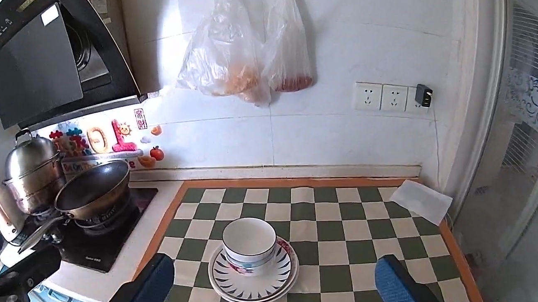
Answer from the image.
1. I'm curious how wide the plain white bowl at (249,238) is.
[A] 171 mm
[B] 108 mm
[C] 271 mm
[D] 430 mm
[B] 108 mm
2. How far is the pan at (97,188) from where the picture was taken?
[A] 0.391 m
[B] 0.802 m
[B] 0.802 m
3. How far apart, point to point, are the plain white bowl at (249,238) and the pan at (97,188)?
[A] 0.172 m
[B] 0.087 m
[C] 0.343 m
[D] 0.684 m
[D] 0.684 m
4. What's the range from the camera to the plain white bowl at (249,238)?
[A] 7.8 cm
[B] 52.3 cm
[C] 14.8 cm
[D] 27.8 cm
[B] 52.3 cm
